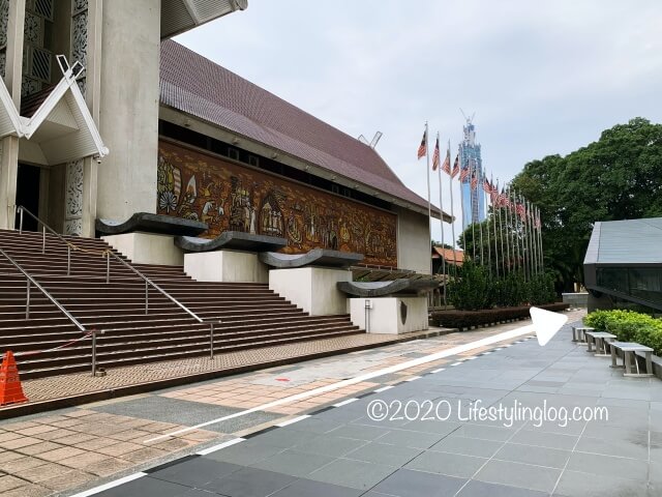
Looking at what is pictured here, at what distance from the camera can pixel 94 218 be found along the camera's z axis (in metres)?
17.5

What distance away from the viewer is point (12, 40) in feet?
52.1

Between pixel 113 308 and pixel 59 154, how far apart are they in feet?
32.5

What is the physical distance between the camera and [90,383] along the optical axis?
7.32m

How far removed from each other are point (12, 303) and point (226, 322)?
443cm

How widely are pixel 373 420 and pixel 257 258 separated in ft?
42.3

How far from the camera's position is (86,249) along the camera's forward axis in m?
15.5

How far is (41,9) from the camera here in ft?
64.4

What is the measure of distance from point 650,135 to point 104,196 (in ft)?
128

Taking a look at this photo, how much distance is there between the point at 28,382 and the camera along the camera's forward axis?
7.38m

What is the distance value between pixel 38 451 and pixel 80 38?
18.0 metres

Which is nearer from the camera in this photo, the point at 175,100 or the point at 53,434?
the point at 53,434

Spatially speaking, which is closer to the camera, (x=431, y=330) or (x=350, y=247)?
(x=431, y=330)

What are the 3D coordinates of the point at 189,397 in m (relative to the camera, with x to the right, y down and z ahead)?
(-1.89, 1.99, 6.97)

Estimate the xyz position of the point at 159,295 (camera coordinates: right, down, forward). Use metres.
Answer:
(-4.23, 1.16, 12.87)

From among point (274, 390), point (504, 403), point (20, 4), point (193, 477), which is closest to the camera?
point (193, 477)

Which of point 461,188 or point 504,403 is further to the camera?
point 461,188

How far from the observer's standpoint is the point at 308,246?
27.1 metres

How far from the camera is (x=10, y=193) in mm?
15508

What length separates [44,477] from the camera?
152 inches

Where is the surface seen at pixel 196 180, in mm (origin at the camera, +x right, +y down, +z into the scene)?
(-5483, -2752, 21172)

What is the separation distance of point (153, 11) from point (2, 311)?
15.4 metres

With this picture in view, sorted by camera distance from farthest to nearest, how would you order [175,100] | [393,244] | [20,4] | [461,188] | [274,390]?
[393,244]
[461,188]
[175,100]
[20,4]
[274,390]
